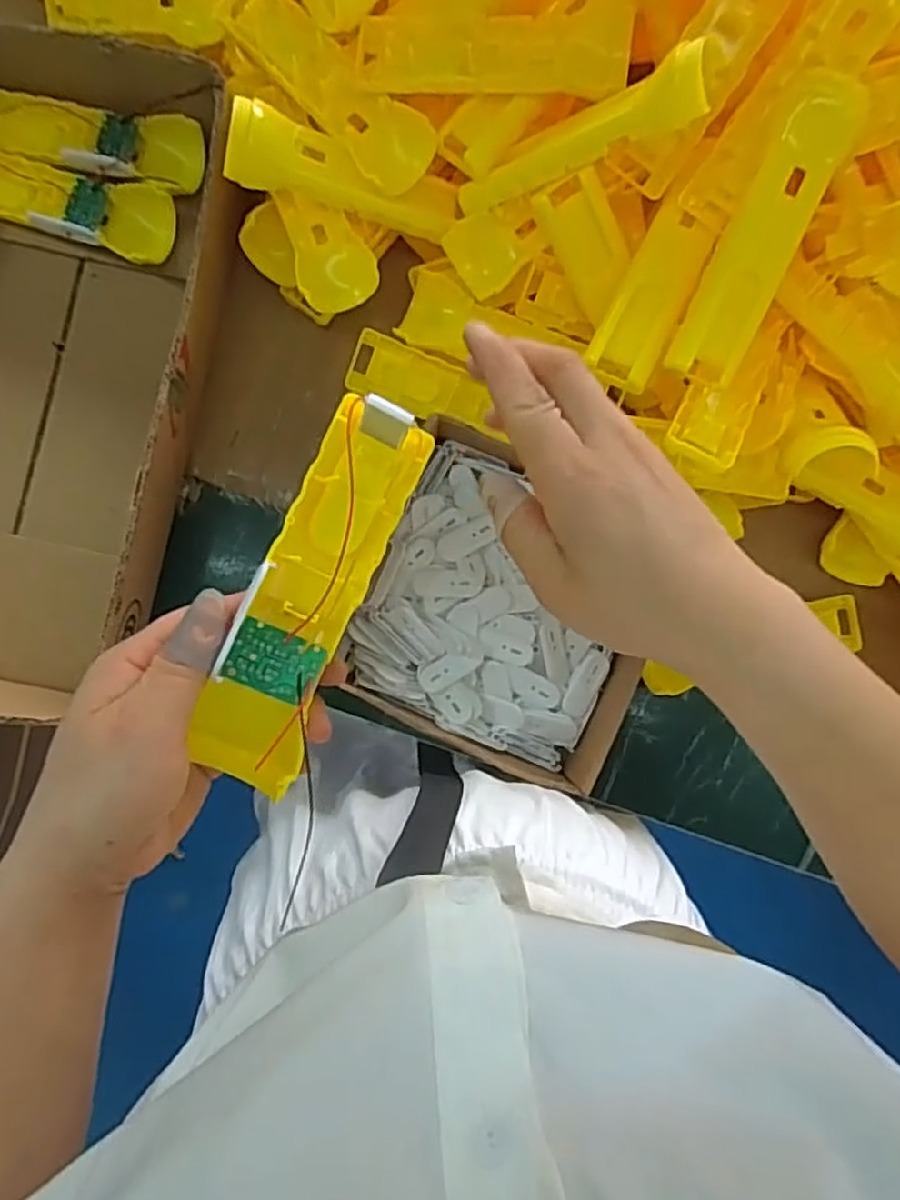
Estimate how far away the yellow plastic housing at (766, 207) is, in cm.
40.9
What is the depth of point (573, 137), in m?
0.415
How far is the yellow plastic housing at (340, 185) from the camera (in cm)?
47.2
